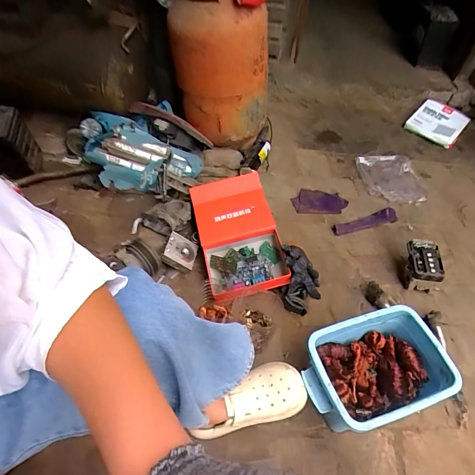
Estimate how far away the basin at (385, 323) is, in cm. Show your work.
Endpoints: (308, 394), (439, 342)
Physical span ≈ 30.2 cm
Span in pixels = √((439 - 308)² + (394 - 342)²) = 141 px
Focal length ≈ 350 px
Depth = focal length · physical span / span in pixels = 350 · 30.2 / 141 = 75.0 cm
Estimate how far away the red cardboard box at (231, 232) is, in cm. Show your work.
Endpoints: (222, 178), (253, 294)
Physical span ≈ 33.9 cm
Span in pixels = √((253 - 222)² + (294 - 178)²) = 120 px
Depth = focal length · physical span / span in pixels = 350 · 33.9 / 120 = 98.9 cm
